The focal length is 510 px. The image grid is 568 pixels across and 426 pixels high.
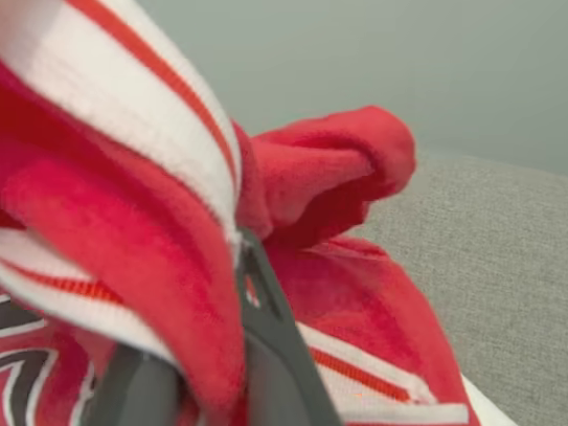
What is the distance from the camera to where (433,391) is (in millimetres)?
146

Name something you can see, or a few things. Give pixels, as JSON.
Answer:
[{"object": "crumpled red-and-white jersey garment", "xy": [90, 203]}]

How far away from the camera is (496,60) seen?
0.585 metres

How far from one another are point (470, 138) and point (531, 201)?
34.4cm

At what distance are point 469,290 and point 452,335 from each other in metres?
0.031

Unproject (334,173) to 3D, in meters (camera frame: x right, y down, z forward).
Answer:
(0.011, -0.009, 0.123)

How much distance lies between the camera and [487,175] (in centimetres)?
34.4

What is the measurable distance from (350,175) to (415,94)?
0.543m

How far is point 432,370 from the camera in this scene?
150mm

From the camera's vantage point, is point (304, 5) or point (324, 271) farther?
point (304, 5)

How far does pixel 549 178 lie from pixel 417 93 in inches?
12.17

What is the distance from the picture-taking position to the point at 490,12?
558mm

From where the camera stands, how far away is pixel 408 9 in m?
0.581

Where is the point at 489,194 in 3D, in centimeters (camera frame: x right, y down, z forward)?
(11.8, -1.1, 32.4)

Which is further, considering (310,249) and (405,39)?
(405,39)

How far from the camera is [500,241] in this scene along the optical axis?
288 mm

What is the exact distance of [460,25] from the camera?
0.576 meters

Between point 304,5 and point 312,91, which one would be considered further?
point 312,91
